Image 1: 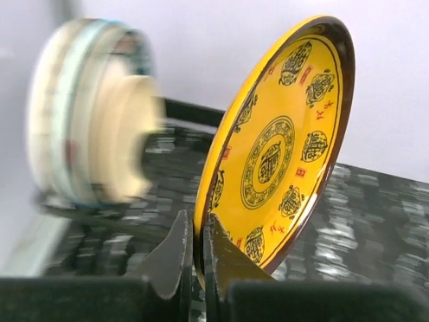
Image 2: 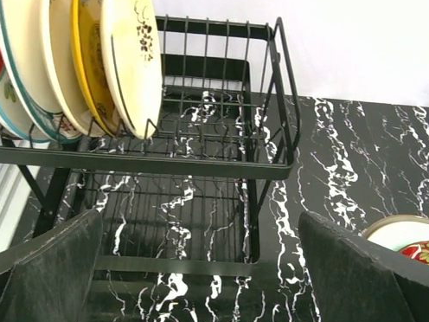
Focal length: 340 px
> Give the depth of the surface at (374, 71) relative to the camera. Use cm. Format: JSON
{"answer_cm": 67.0}
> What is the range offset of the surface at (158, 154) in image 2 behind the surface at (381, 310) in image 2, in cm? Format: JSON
{"answer_cm": 50.6}
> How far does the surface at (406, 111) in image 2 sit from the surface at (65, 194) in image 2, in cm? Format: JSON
{"answer_cm": 68.8}
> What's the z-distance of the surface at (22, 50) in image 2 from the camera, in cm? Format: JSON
{"answer_cm": 23.0}
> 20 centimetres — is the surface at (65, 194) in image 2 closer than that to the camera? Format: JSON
{"answer": false}
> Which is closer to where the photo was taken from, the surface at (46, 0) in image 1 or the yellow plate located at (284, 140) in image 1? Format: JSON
{"answer": "yellow plate located at (284, 140) in image 1"}
